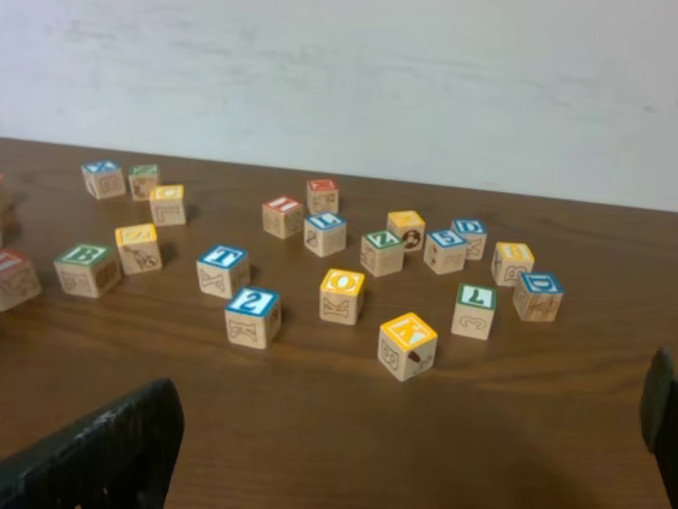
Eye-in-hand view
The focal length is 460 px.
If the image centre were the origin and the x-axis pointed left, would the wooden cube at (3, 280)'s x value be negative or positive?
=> positive
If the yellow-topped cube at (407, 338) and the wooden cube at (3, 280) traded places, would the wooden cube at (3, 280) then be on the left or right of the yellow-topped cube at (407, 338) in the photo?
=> right
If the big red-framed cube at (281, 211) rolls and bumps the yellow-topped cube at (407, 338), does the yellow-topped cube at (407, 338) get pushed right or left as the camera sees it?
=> right
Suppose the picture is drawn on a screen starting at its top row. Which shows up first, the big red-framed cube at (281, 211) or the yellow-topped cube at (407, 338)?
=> the big red-framed cube
